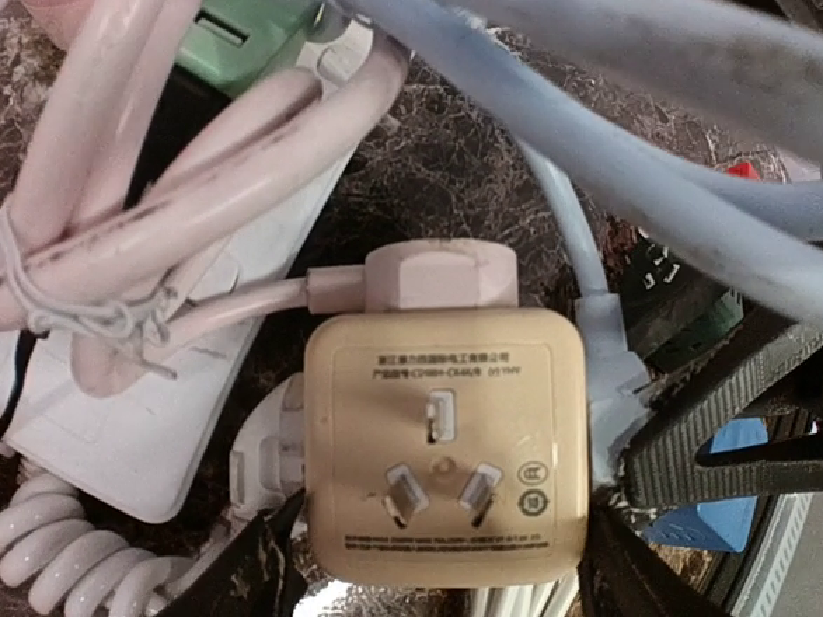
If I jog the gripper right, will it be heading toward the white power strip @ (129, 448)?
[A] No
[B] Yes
A
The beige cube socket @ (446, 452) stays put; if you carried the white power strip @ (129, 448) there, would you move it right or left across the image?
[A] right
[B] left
A
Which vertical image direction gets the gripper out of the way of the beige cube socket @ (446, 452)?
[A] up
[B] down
B
